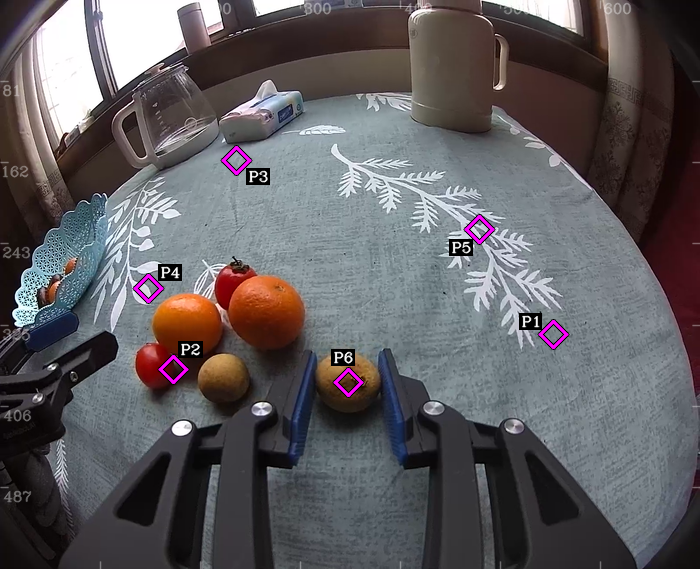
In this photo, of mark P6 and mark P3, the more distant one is mark P3.
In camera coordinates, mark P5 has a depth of 173 millimetres.
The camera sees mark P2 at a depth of 130 millimetres.
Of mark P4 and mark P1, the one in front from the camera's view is mark P1.
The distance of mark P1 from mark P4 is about 297 millimetres.
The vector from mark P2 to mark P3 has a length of 277 millimetres.
